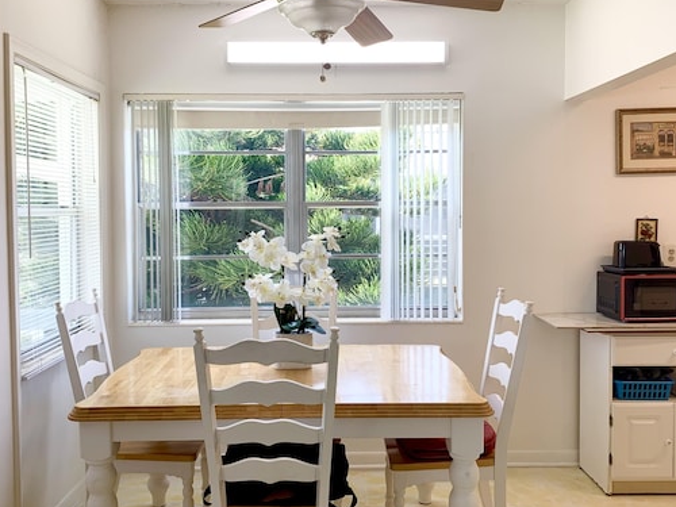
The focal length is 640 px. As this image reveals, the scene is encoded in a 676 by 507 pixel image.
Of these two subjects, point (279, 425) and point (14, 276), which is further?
point (14, 276)

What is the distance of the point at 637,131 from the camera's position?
3.54 meters

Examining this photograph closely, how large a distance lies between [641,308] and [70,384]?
2735mm

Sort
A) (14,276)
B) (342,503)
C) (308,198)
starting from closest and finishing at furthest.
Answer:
1. (14,276)
2. (342,503)
3. (308,198)

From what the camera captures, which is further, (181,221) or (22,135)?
(181,221)

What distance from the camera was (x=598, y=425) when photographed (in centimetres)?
334

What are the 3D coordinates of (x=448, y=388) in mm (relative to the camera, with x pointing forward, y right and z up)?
(2275, 388, -476)

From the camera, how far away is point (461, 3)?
80.5 inches

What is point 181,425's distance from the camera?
2091 mm

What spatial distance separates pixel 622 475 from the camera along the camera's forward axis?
10.5 feet

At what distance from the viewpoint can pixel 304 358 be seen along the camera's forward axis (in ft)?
5.96

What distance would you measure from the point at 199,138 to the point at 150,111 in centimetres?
31

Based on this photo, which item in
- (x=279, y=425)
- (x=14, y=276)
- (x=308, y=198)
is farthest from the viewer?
(x=308, y=198)

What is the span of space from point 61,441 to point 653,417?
2.82m

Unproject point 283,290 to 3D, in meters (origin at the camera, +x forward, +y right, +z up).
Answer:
(2.43, -0.21, -0.14)

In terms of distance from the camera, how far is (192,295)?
3.70 m

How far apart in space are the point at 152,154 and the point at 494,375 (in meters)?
2.13

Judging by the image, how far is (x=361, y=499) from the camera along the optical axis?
3.18 meters

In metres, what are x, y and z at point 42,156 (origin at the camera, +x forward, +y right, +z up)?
(2.74, -1.28, 0.42)

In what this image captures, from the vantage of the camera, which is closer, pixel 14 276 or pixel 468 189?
pixel 14 276

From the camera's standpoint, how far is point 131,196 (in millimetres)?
3553

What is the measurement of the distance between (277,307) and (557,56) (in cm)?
221

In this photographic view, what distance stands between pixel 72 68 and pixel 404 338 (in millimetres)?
2200
